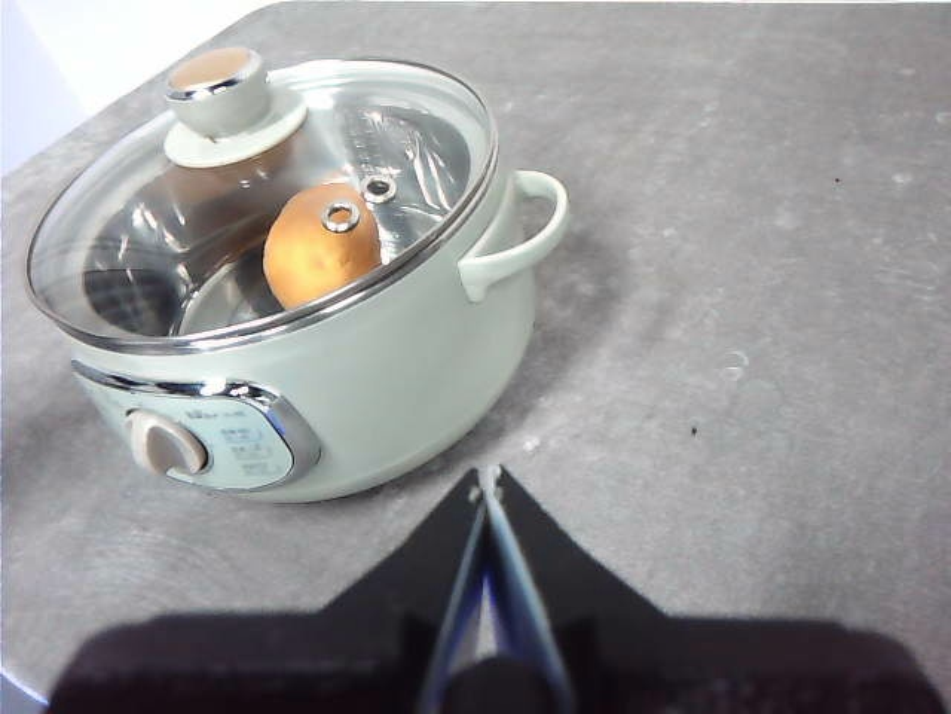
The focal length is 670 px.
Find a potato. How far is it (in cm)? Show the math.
Position in the image: (320, 246)
Opposite edges: (263, 268), (372, 214)
Size in pixels = √((372 − 263)² + (268 − 214)²) = 122 px
Real size ≈ 6.6 cm
Distance = focal length × real size / size in pixels = 670 × 6.6 / 122 = 36.2 cm
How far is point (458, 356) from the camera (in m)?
0.318
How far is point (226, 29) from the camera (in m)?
0.933
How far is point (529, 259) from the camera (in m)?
0.291
